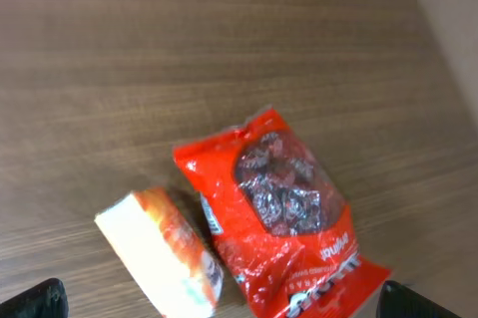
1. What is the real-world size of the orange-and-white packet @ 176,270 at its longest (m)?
0.073
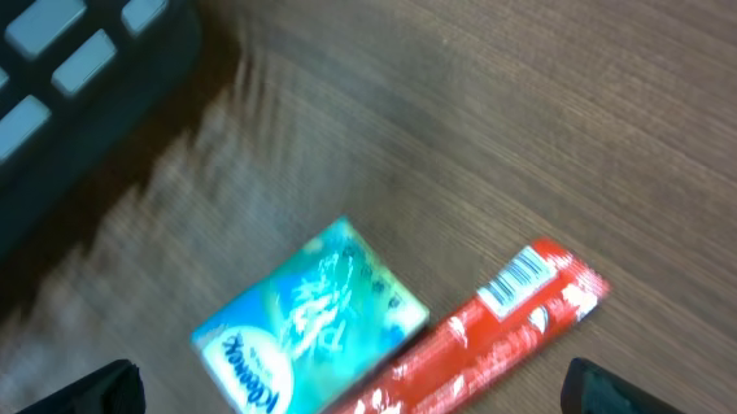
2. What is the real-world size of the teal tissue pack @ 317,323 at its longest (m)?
0.071
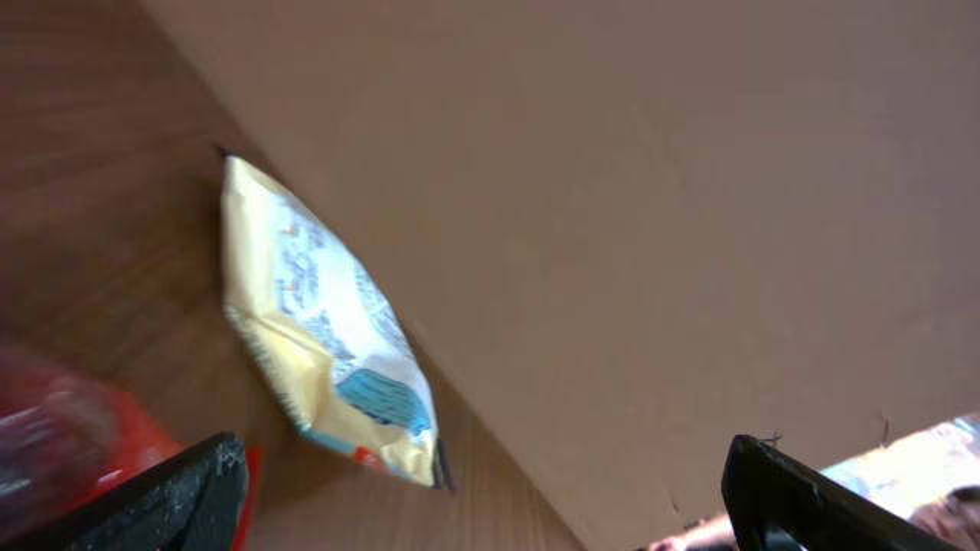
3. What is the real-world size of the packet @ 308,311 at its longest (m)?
0.184
